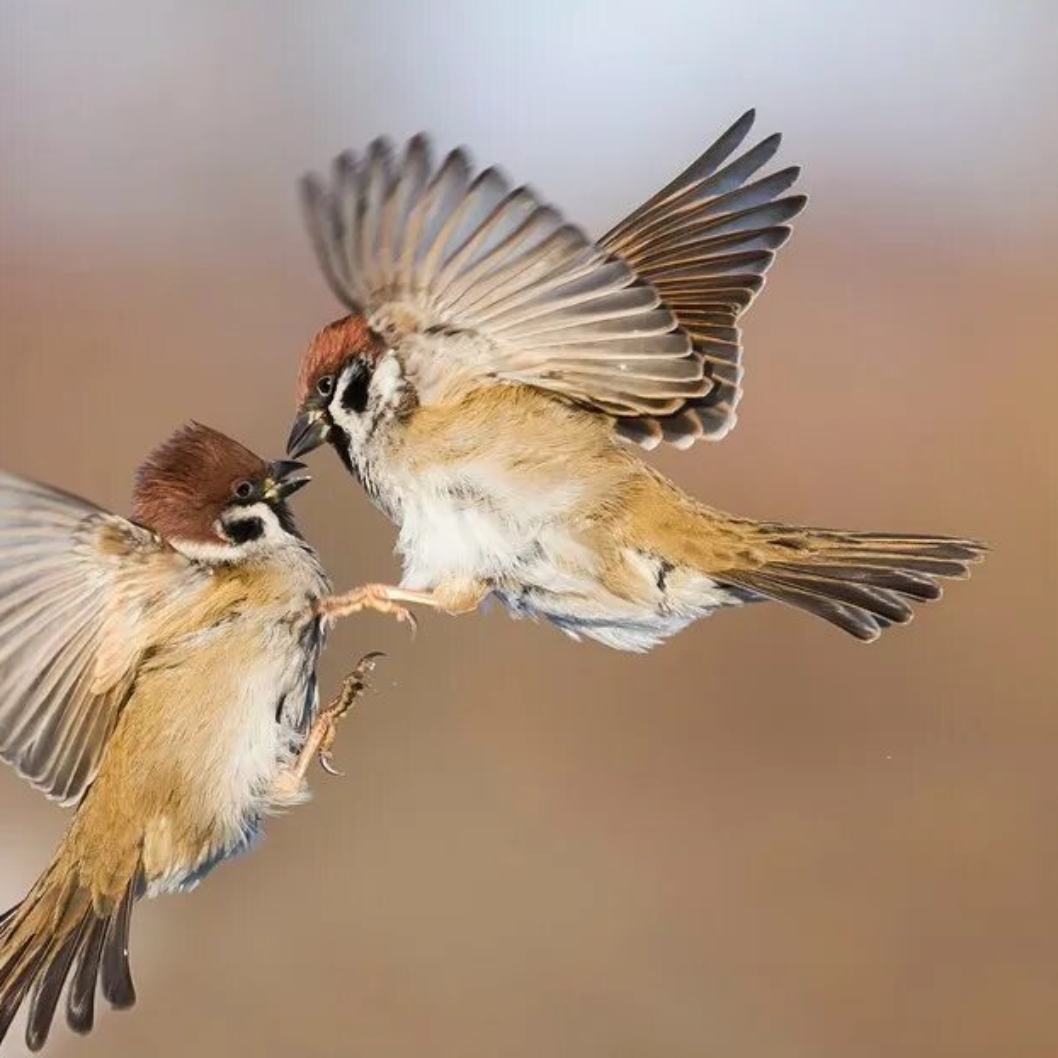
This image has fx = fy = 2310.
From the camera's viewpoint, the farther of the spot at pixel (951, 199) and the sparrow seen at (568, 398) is the spot at pixel (951, 199).
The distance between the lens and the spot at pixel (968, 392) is 57.7 centimeters.
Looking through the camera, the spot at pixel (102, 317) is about 56.5 centimeters away.
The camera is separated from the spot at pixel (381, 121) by 55.5 centimeters.
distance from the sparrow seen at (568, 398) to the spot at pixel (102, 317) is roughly 15.4 centimeters
